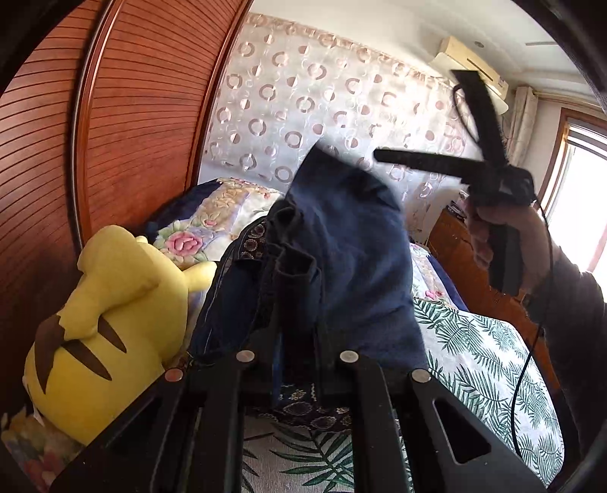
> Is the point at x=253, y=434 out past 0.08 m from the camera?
Yes.
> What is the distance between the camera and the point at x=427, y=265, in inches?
48 in.
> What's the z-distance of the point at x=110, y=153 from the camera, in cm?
43 cm.
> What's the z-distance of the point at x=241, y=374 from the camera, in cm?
7 cm.
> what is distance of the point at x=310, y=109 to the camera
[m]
1.60 m.
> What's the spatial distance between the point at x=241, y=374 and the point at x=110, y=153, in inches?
27 in.
